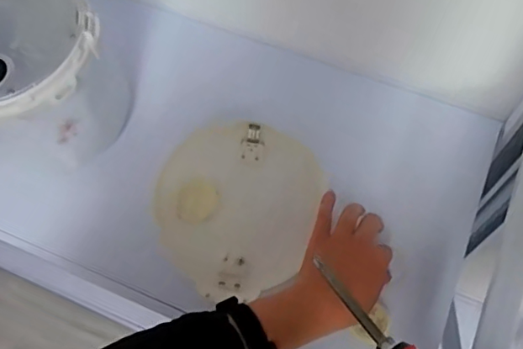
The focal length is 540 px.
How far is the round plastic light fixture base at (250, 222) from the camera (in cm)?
64.6
